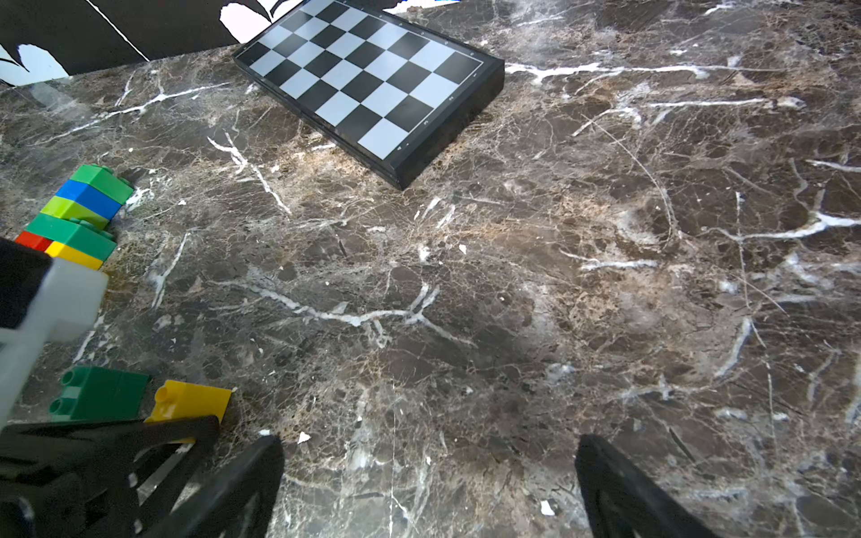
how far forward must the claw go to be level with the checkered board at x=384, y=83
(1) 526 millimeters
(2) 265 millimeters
2

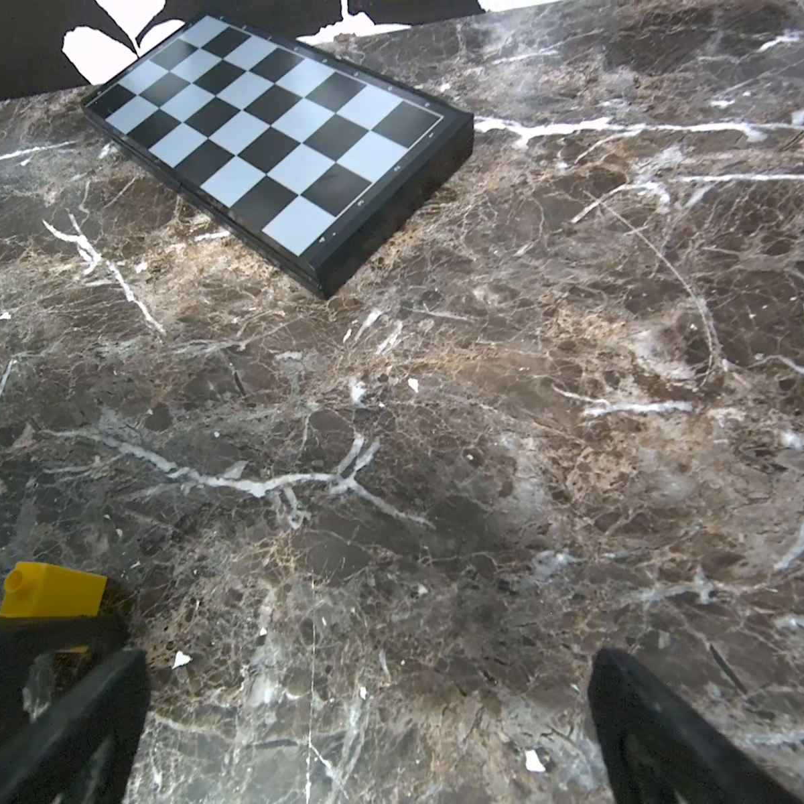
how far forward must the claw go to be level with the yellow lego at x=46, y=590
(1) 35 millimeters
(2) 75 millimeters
2

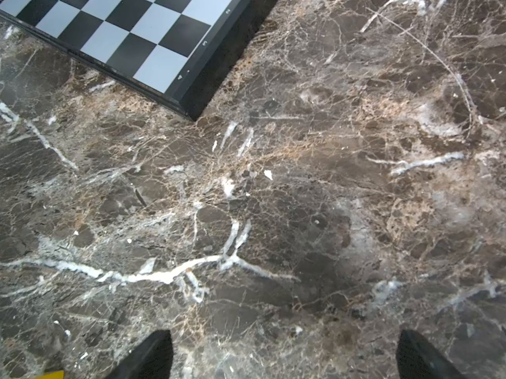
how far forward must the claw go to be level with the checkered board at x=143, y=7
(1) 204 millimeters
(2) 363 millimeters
1

